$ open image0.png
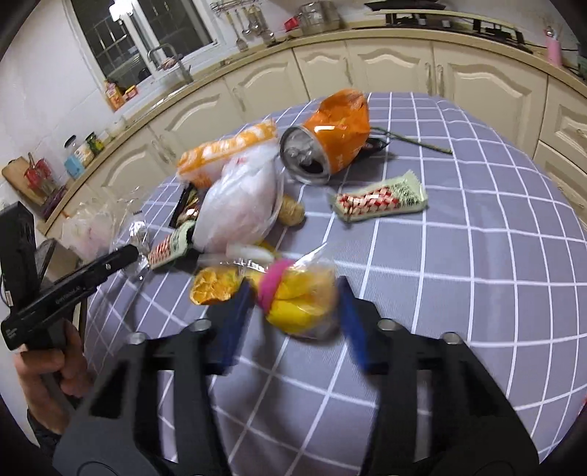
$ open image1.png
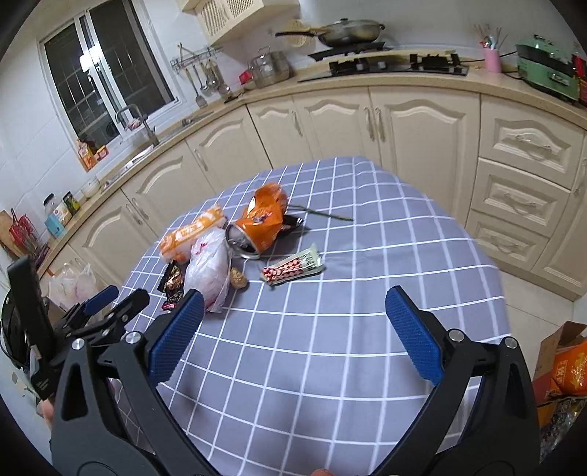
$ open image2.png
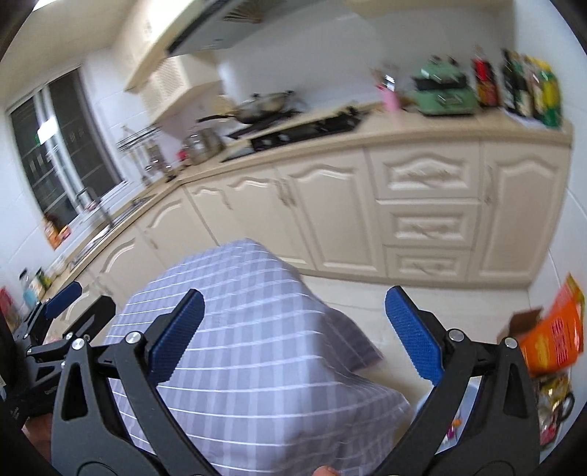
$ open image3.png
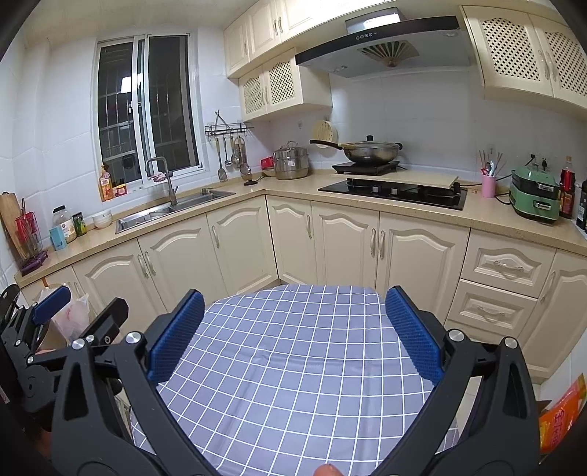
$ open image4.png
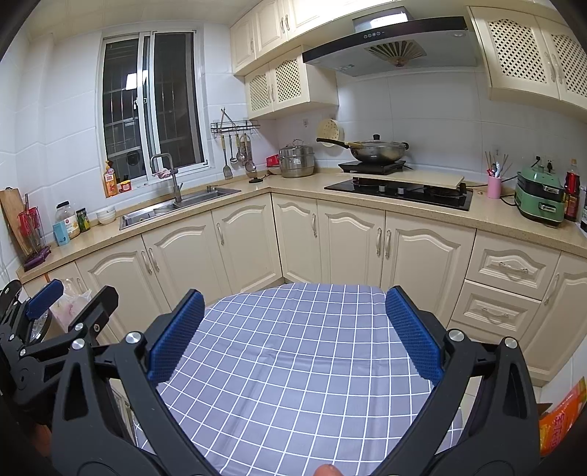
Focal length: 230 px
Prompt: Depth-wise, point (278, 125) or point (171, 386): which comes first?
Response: point (171, 386)

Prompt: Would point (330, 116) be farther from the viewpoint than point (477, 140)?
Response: yes

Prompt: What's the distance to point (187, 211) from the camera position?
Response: 115 cm

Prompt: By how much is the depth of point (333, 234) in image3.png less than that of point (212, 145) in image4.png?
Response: 56 cm

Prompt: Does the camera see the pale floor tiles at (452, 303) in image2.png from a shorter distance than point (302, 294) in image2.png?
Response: no

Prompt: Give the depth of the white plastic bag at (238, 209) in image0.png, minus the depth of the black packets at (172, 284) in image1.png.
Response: -13 cm

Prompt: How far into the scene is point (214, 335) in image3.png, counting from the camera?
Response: 43 cm

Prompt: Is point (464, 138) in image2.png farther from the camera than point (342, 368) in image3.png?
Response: yes

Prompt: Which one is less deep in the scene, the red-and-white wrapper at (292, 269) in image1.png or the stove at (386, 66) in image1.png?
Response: the red-and-white wrapper

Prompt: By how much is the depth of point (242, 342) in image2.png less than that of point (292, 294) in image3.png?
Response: 24 cm

